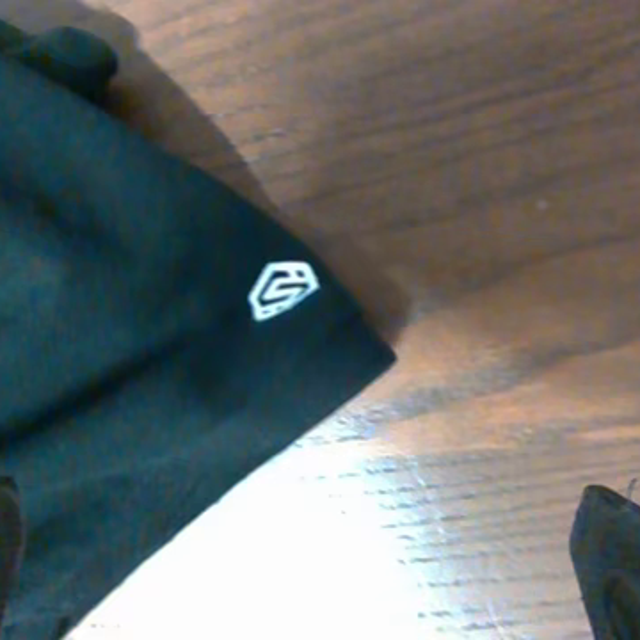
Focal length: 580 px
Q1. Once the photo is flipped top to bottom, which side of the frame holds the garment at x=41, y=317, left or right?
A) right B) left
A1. B)

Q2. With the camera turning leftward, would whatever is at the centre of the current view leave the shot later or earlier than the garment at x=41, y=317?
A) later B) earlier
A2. B)

